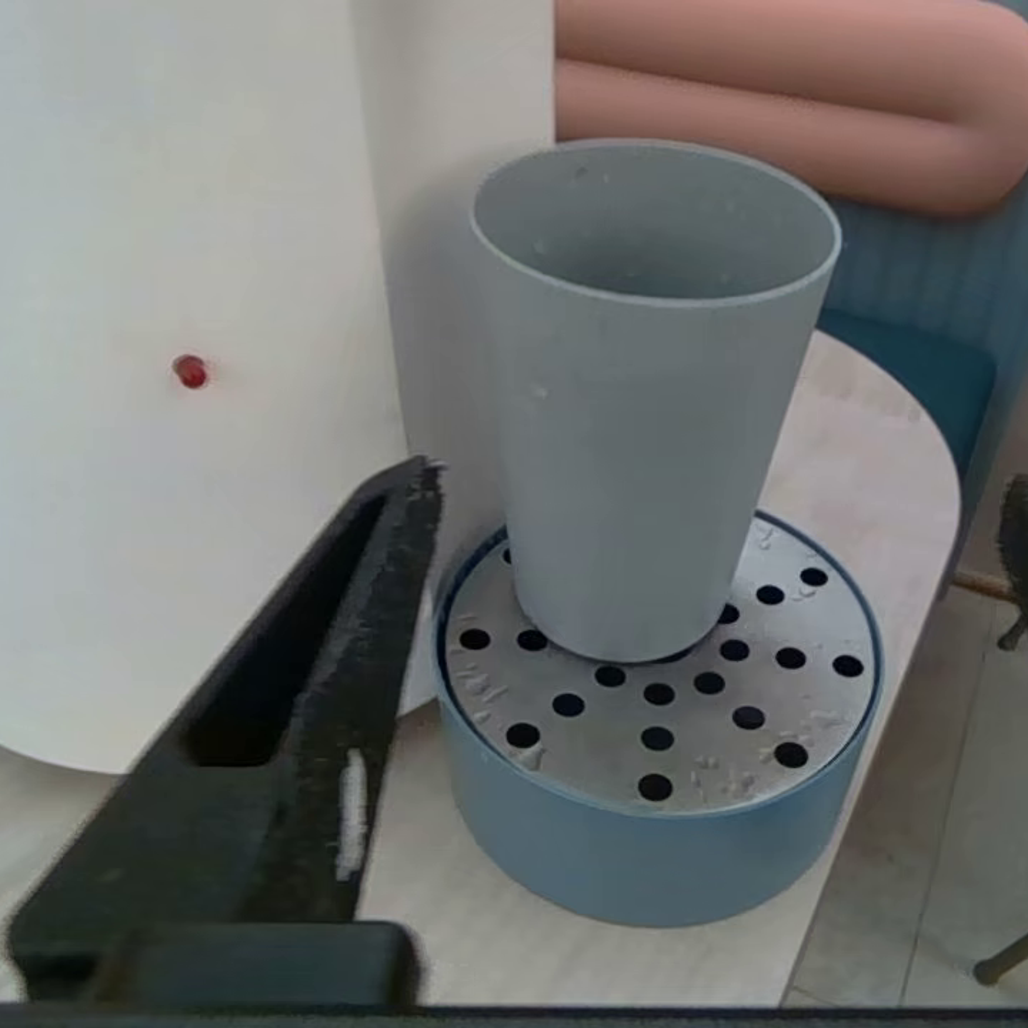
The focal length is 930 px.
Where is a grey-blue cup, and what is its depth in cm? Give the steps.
Position in the image: (663, 244)
Opposite edges: (530, 618), (682, 145)
Span in the image = sqrt((682 - 530)**2 + (618 - 145)**2) = 497 px
Actual span ~ 12.7 cm
Depth = focal length * actual span / span in the image = 930 * 12.7 / 497 = 23.8 cm
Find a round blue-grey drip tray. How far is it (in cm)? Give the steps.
Position in the image: (650, 775)
Opposite edges: (447, 739), (876, 708)
Span in the image = sqrt((876 - 447)**2 + (739 - 708)**2) = 430 px
Actual span ~ 11.2 cm
Depth = focal length * actual span / span in the image = 930 * 11.2 / 430 = 24.2 cm
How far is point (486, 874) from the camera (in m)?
0.256
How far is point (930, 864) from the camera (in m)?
1.118
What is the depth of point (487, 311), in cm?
19.6
